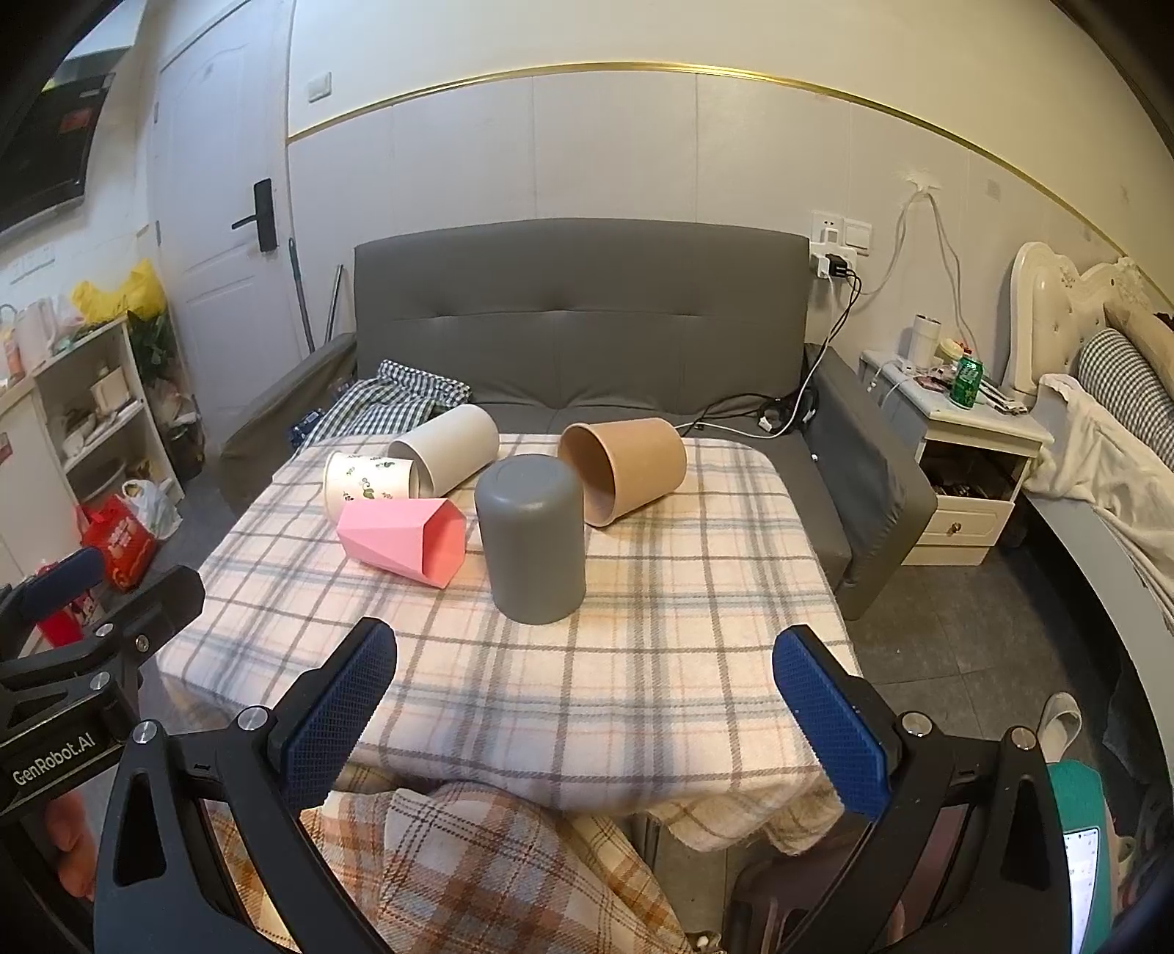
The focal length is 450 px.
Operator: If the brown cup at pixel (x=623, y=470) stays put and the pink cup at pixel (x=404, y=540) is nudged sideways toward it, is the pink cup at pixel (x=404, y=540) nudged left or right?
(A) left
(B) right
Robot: B
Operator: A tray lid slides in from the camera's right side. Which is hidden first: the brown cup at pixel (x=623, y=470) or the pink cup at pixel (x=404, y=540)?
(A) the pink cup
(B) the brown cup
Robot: B
